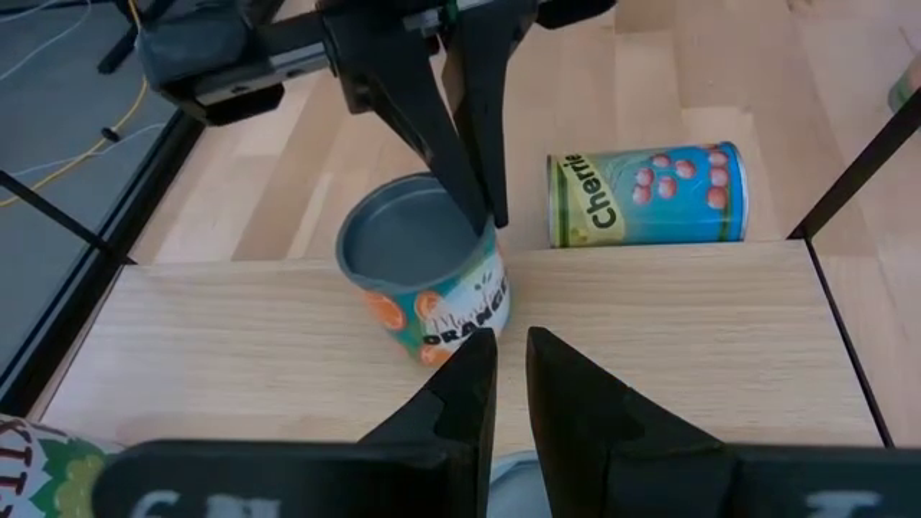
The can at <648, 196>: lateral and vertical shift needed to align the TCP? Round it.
right by 8 centimetres / up by 1 centimetre
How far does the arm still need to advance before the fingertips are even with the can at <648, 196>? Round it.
14 centimetres
